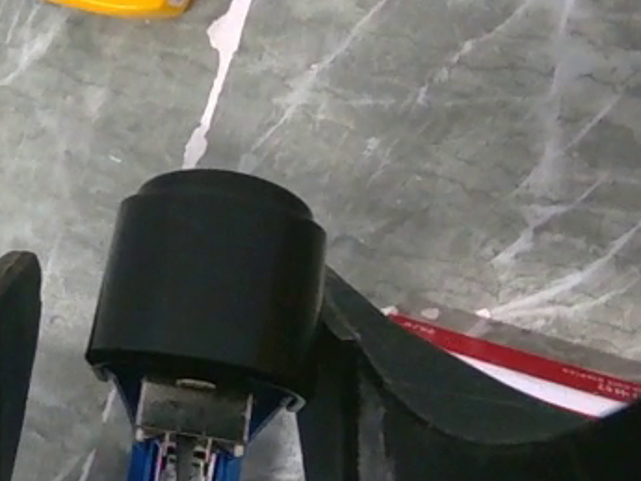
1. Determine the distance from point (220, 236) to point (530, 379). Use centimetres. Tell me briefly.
The actual distance between point (220, 236) and point (530, 379) is close to 12.8 centimetres.
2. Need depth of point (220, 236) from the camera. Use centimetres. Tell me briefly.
From the lens, point (220, 236) is about 11.8 centimetres away.
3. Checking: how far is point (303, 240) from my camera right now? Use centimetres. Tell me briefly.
In camera coordinates, point (303, 240) has a depth of 12.3 centimetres.
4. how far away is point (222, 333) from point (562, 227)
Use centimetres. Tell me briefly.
Point (562, 227) and point (222, 333) are 12.5 centimetres apart.
